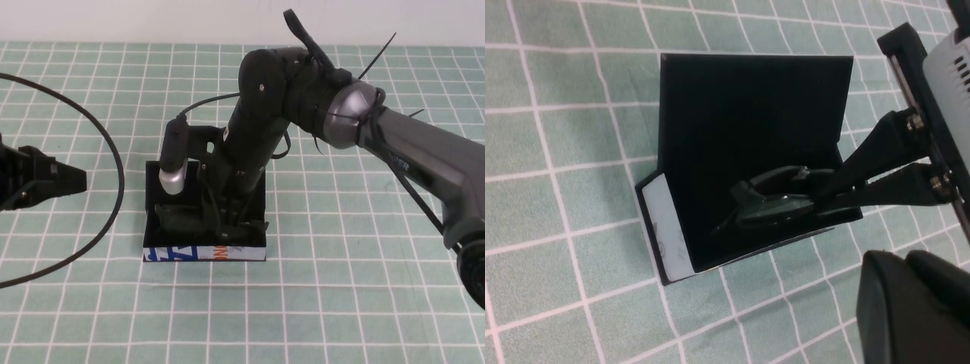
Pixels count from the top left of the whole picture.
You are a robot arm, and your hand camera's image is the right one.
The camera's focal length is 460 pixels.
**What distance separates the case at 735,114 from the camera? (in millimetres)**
289mm.

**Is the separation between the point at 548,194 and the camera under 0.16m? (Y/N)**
N.

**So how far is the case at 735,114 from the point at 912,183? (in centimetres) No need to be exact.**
11cm.

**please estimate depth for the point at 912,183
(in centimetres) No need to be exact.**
23cm.

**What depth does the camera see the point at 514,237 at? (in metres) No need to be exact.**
0.26m.

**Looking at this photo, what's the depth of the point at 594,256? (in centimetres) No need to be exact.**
28cm.

